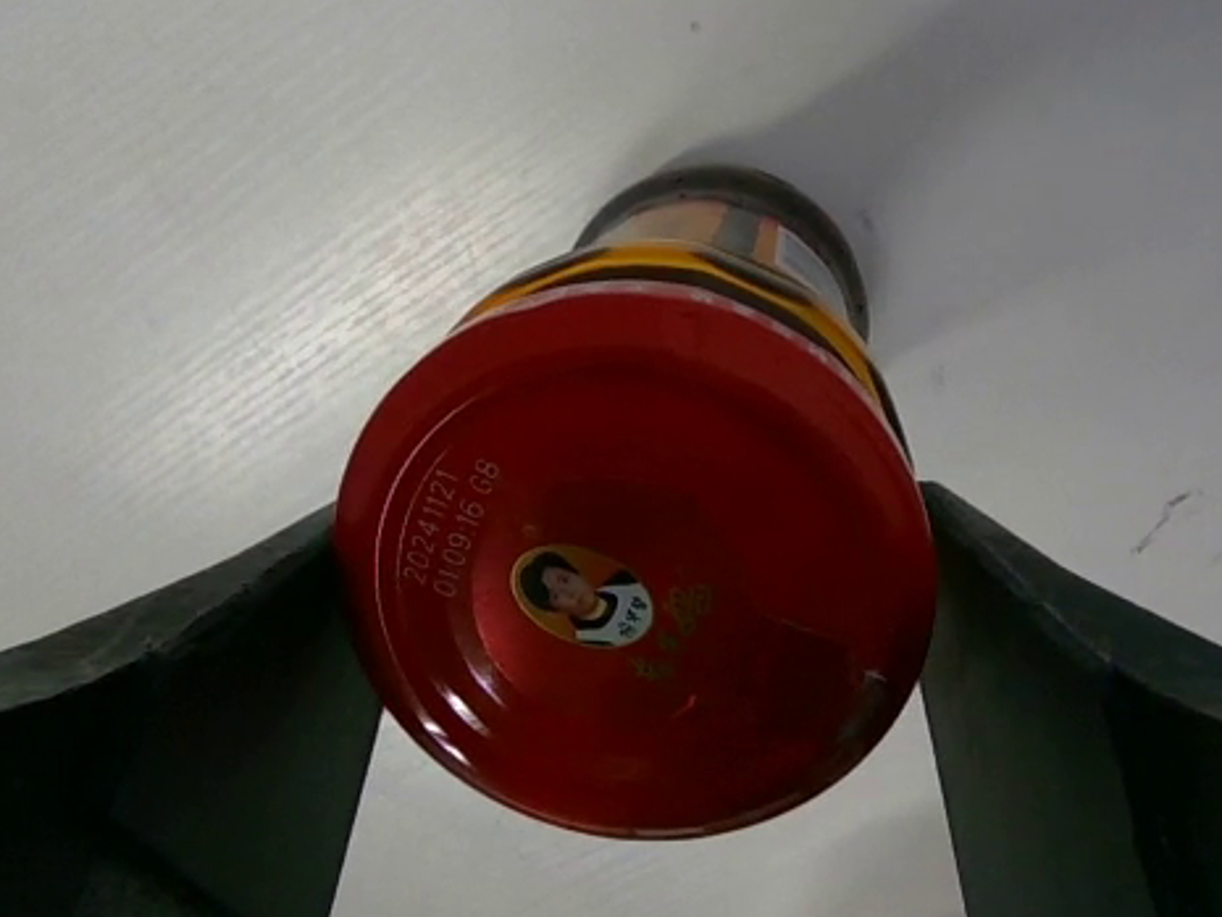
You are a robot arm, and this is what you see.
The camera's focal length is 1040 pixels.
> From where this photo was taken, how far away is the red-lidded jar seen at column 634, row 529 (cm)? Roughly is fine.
About 11 cm.
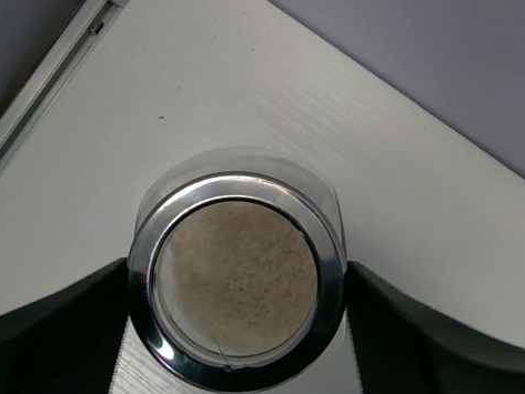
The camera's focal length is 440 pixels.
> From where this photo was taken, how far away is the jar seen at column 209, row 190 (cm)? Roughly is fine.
About 13 cm.
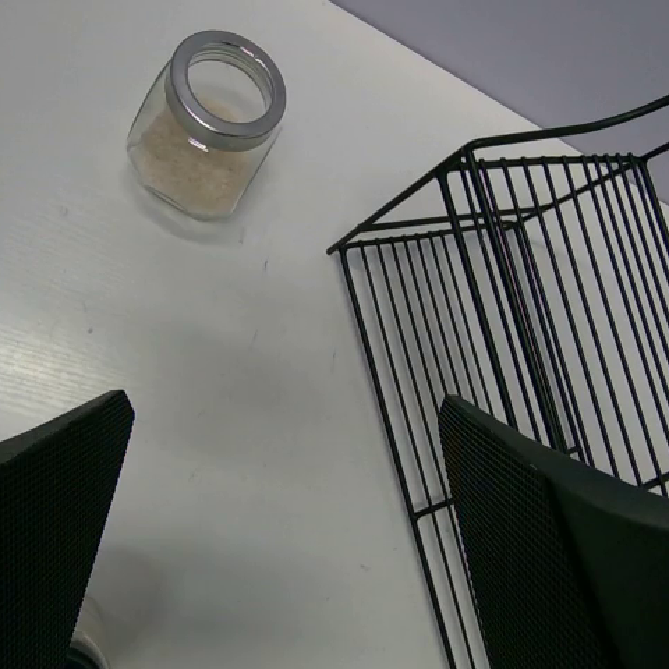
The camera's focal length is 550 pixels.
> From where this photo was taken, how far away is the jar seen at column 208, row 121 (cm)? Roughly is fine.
About 30 cm.
